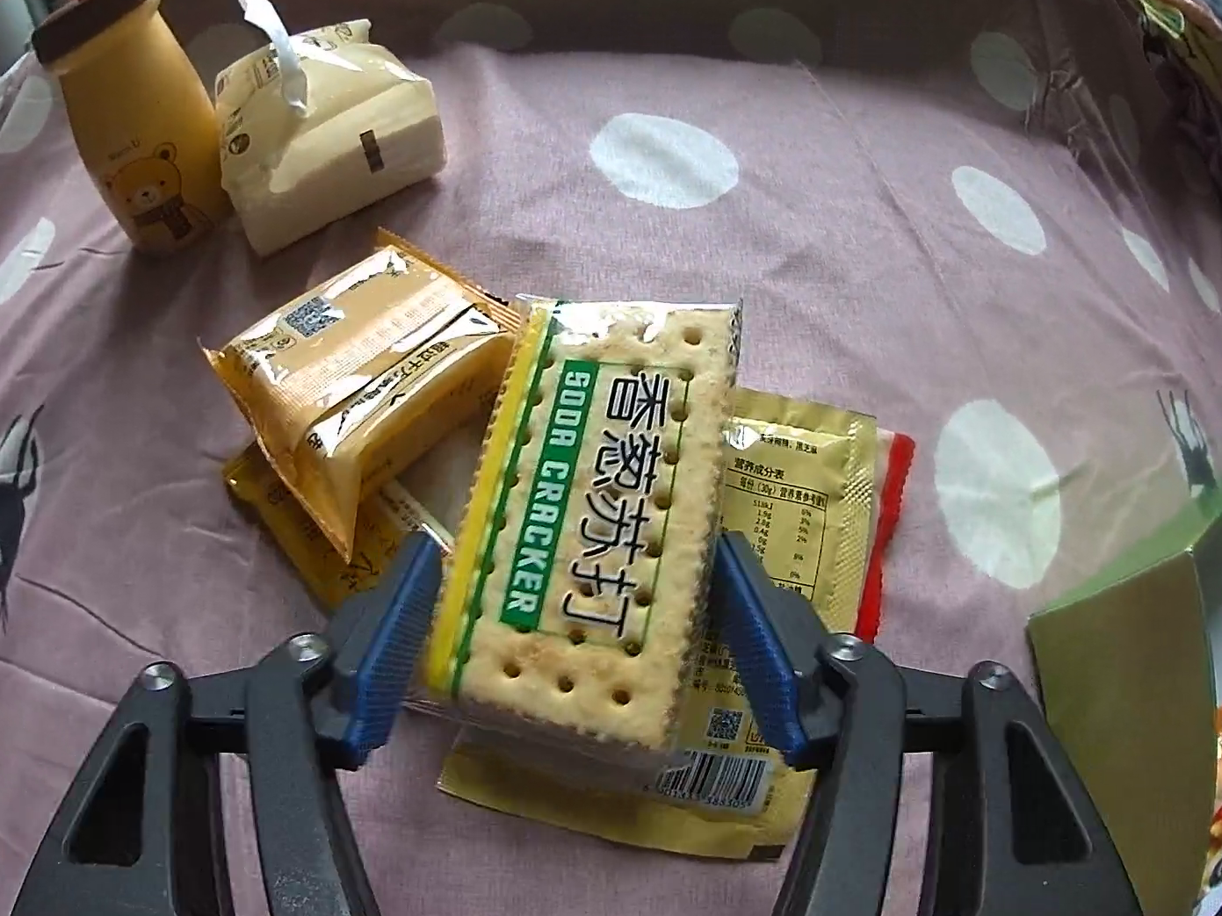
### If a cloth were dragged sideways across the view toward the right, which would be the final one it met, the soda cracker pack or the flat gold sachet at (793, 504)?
the flat gold sachet

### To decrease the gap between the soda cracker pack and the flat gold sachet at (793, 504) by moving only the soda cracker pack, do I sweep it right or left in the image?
right

